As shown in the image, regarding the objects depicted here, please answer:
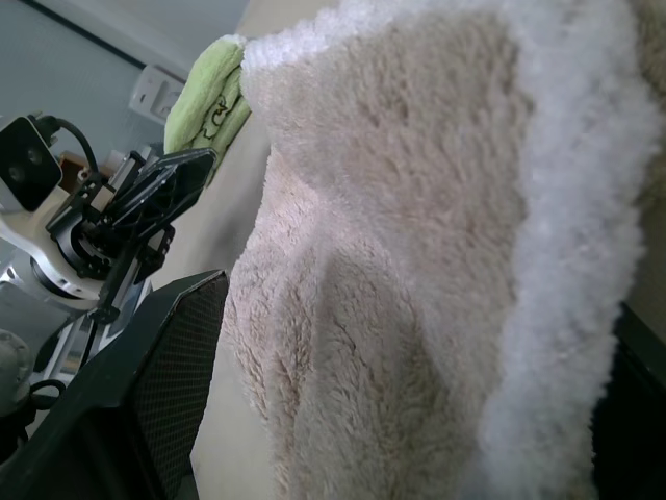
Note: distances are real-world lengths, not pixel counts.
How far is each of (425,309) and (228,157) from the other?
0.34 meters

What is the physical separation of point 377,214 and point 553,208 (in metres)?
0.03

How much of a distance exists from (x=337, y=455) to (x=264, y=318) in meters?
0.05

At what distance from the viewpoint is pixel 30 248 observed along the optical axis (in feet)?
0.74

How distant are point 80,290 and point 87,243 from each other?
0.03 m

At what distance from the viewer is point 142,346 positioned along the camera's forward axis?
0.06 metres

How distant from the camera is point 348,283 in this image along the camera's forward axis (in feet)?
0.30

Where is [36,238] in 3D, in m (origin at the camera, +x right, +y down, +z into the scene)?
(-0.161, -0.005, 0.226)

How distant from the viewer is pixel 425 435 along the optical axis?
2.66 inches

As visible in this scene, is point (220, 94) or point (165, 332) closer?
point (165, 332)

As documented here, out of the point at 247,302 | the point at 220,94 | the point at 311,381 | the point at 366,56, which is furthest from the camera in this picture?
the point at 220,94

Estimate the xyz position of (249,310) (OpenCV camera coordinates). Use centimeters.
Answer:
(-2.5, 2.0, 13.0)

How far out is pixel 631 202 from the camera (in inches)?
2.36

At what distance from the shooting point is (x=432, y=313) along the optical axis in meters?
0.07

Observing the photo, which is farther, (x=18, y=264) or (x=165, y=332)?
(x=18, y=264)

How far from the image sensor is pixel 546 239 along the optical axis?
61 millimetres

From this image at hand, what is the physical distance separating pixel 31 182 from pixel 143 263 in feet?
0.24

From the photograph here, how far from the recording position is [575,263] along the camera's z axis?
0.06 meters

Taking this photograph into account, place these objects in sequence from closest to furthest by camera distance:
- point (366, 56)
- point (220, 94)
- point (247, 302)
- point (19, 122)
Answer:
point (366, 56)
point (247, 302)
point (19, 122)
point (220, 94)

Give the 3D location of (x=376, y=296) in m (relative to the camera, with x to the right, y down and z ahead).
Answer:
(0.010, 0.010, 0.082)

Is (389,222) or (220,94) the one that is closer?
(389,222)

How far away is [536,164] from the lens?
0.06m
